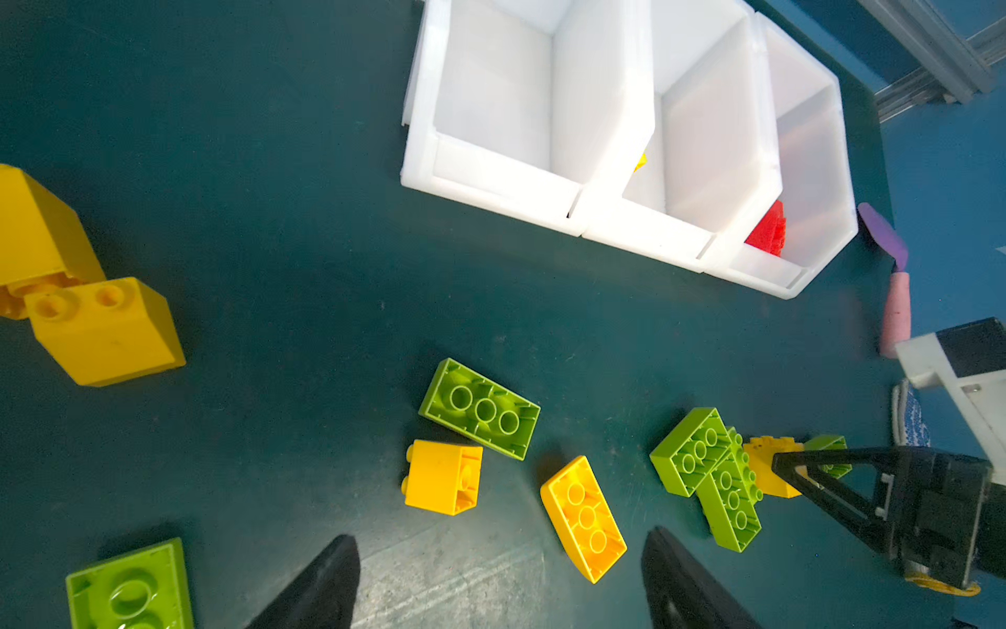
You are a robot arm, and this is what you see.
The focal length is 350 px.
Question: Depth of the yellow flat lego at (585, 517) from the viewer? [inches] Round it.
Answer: 9 inches

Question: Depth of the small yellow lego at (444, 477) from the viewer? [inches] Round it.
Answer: 7 inches

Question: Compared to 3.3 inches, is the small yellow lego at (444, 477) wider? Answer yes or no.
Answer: No

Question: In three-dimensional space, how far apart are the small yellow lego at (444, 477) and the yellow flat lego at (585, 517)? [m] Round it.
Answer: 0.10 meters

